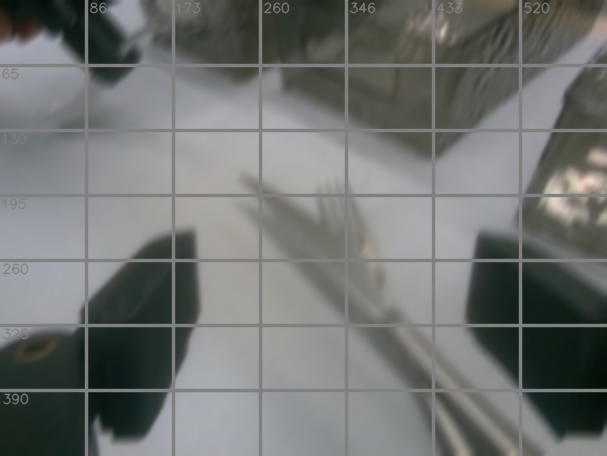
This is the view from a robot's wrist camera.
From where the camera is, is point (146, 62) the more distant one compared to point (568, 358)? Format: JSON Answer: {"estimate": true}
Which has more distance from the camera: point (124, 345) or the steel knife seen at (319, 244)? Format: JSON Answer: {"estimate": "steel knife seen at (319, 244)"}
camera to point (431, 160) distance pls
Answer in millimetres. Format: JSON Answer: {"estimate_mm": 272}
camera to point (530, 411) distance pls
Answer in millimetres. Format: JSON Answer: {"estimate_mm": 167}
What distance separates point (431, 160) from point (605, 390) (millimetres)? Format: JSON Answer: {"estimate_mm": 215}
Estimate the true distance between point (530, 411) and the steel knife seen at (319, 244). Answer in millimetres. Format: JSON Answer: {"estimate_mm": 116}
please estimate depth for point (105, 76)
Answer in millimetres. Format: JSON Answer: {"estimate_mm": 280}
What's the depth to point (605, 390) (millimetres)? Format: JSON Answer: {"estimate_mm": 71}
